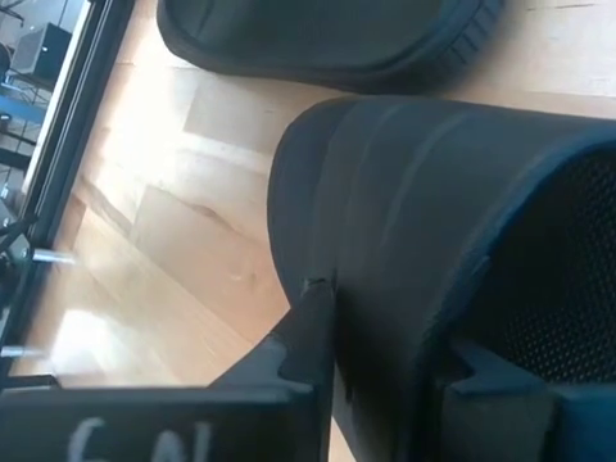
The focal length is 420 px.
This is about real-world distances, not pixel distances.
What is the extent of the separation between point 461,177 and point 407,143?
0.067 feet

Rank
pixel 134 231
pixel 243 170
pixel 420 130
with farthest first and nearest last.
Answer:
pixel 134 231
pixel 243 170
pixel 420 130

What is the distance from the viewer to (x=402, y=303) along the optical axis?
78mm

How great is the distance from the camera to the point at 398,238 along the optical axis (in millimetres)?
85

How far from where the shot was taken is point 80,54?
1.421ft

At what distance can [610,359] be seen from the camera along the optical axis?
10.4cm

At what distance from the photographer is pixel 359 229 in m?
0.098

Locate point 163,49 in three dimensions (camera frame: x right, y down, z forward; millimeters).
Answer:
(-125, -157, 361)

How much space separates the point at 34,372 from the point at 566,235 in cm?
47.5

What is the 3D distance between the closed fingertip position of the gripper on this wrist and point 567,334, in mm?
58

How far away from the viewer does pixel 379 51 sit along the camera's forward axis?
15.5 cm

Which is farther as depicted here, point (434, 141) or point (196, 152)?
point (196, 152)

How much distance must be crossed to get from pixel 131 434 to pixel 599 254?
117mm

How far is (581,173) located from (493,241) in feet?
0.194

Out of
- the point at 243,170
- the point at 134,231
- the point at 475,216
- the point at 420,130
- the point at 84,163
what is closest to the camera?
the point at 475,216

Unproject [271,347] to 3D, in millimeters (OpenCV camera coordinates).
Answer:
(-6, 19, 67)

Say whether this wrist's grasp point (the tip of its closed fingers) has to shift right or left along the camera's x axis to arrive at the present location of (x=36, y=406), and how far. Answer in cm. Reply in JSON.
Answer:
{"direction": "left", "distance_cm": 3.6}

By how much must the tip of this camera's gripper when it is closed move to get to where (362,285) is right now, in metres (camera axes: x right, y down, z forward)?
(-0.001, -0.007, -0.018)

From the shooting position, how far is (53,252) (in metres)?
0.433

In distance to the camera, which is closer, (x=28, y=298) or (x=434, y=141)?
(x=434, y=141)

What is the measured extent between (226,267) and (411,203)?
0.172 m

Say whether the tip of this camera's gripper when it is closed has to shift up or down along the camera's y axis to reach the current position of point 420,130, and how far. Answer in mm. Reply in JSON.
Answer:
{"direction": "up", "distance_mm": 42}

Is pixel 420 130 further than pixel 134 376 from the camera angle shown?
No

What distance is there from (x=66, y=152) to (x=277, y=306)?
0.347 meters

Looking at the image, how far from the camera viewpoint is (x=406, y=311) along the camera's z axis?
0.077 meters

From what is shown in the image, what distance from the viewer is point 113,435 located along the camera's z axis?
0.036 metres

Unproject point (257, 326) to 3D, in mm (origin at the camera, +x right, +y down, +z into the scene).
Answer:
(-26, 49, 214)
